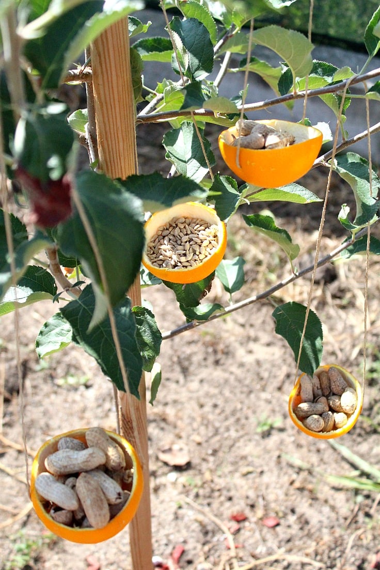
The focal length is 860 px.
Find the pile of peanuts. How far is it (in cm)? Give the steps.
Location: (84, 481)
Edge pixels: (64, 524), (106, 433)
Size in the image = sqrt((106 - 64)^2 + (524 - 433)^2) = 100 px
Physical size ≈ 7.6 cm
Distance from the camera = focal length * physical size / size in the image = 860 * 7.6 / 100 = 65.4 cm
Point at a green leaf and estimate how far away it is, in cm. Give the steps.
Location: (108, 236)
Edge pixels: (99, 174), (113, 305)
Size in the image = sqrt((113 - 99)^2 + (305 - 174)^2) = 132 px
Physical size ≈ 7.5 cm
Distance from the camera = focal length * physical size / size in the image = 860 * 7.5 / 132 = 48.9 cm
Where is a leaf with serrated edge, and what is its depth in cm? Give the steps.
Location: (105, 338)
Edge pixels: (78, 299), (139, 398)
Size in the image = sqrt((139 - 78)^2 + (398 - 299)^2) = 116 px
Physical size ≈ 7.7 cm
Distance from the camera = focal length * physical size / size in the image = 860 * 7.7 / 116 = 57.1 cm
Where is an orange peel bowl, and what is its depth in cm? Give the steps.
Location: (115, 520)
Edge pixels: (31, 480), (138, 503)
Size in the image = sqrt((138 - 31)^2 + (503 - 480)^2) = 109 px
Physical size ≈ 8.0 cm
Distance from the camera = focal length * physical size / size in the image = 860 * 8.0 / 109 = 63.1 cm
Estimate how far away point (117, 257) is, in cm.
48.8
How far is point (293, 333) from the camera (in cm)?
74.1
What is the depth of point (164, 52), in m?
0.724
